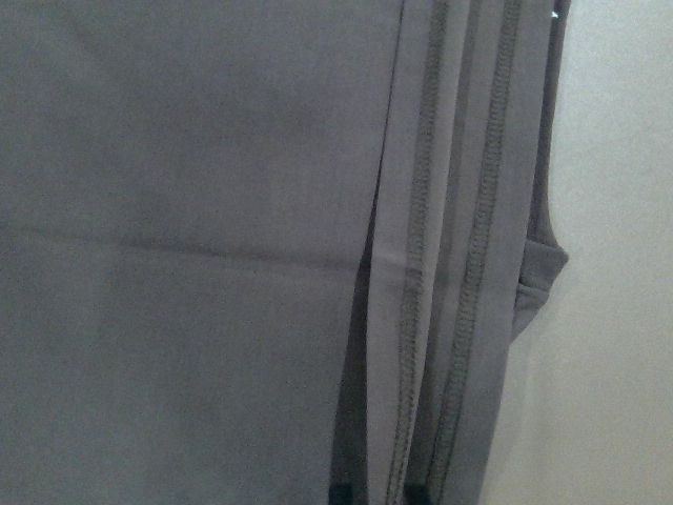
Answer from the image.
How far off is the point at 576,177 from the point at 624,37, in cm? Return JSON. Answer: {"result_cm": 7}
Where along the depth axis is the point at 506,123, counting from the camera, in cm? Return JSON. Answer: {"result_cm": 21}
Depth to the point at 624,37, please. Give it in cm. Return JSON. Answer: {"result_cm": 23}
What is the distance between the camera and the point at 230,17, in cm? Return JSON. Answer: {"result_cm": 21}
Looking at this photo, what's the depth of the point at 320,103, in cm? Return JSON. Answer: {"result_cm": 21}
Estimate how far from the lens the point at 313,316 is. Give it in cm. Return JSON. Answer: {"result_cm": 19}
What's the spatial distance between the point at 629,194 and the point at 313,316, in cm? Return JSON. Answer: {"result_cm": 15}
